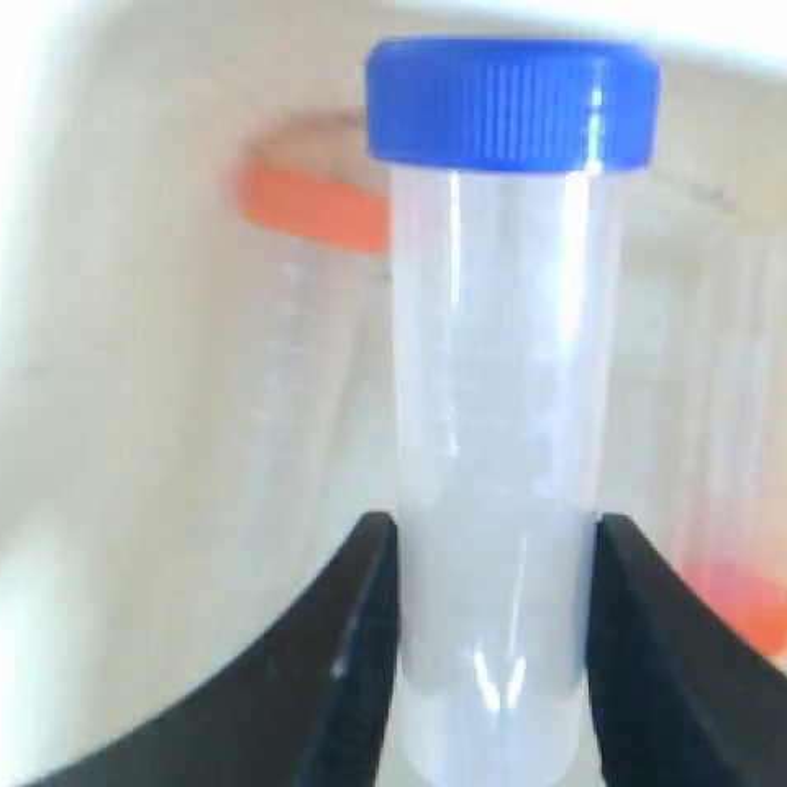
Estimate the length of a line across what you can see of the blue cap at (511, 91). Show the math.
Actual size: about 1.2 cm
Endpoints: (510, 171), (513, 40)
Size in the image = sqrt((513 - 510)^2 + (171 - 40)^2) = 131 px
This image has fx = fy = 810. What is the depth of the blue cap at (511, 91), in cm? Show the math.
Distance = focal length * actual size / size in the image = 810 * 1.2 / 131 = 7.4 cm
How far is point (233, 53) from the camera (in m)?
0.217
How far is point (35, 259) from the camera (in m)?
0.226
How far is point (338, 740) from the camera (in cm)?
6.4
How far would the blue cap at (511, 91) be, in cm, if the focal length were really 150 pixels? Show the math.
Distance = focal length * actual size / size in the image = 150 * 1.2 / 131 = 1.4 cm
